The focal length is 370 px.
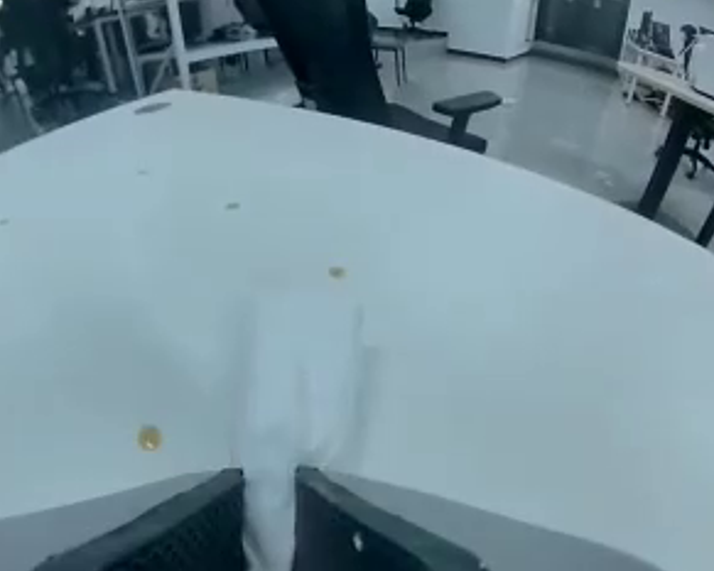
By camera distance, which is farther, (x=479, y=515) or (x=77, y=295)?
(x=77, y=295)

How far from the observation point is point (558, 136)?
2.857 metres

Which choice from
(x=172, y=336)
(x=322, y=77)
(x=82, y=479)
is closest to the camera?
(x=82, y=479)

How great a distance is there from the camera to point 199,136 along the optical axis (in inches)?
14.36

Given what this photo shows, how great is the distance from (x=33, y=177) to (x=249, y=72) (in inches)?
140.12

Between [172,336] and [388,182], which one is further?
[388,182]

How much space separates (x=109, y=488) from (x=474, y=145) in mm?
1303

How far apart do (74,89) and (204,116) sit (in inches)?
140.22

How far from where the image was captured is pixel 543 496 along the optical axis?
0.120m

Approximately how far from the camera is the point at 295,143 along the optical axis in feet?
1.129

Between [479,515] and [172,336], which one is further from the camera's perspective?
[172,336]

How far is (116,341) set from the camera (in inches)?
6.06

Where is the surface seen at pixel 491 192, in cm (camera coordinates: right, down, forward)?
(10.5, -7.1, 28.4)

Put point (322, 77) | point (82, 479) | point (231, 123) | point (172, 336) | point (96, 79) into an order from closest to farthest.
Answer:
1. point (82, 479)
2. point (172, 336)
3. point (231, 123)
4. point (322, 77)
5. point (96, 79)

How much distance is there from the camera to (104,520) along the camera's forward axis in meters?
0.098

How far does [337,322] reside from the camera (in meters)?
0.152

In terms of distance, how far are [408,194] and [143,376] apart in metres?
0.213

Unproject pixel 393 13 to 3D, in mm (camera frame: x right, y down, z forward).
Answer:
(770, -4375, 5365)

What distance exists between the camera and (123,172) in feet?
0.975

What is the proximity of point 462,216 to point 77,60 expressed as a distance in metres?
3.899

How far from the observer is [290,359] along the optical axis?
139 mm

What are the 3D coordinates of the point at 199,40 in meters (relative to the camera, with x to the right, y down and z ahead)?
(-1.091, -1.873, 2.325)

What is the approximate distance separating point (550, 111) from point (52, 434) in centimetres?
423.3
